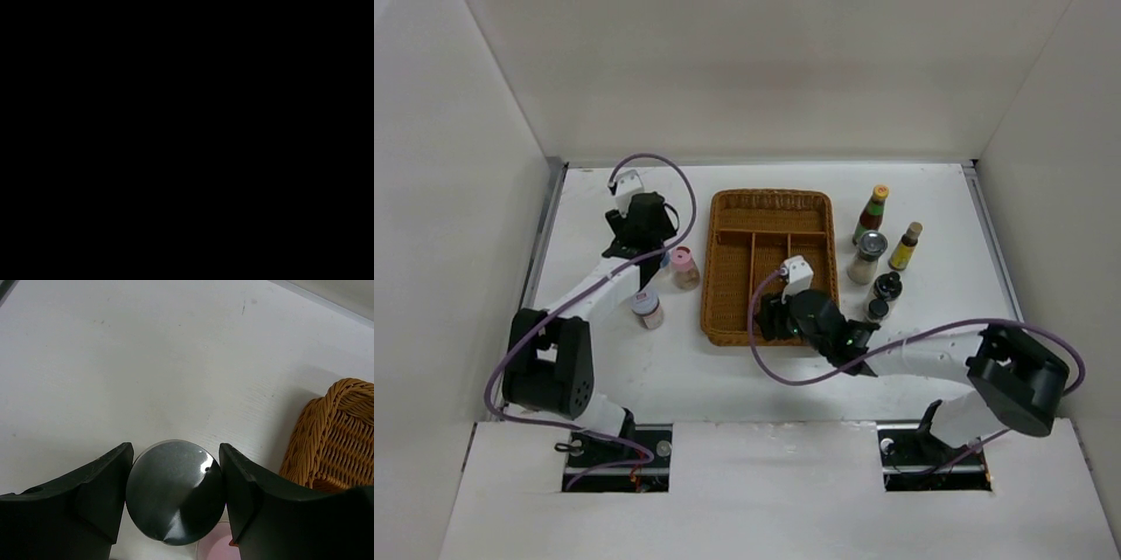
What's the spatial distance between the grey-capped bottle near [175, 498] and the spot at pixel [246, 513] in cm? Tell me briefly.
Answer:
4 cm
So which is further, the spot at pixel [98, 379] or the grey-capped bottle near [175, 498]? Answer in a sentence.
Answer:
The spot at pixel [98, 379] is further away.
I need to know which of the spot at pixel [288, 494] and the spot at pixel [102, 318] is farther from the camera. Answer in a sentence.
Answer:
I'd go with the spot at pixel [102, 318].
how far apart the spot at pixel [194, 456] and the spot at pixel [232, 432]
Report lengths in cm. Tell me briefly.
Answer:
About 17 cm, straight-line.
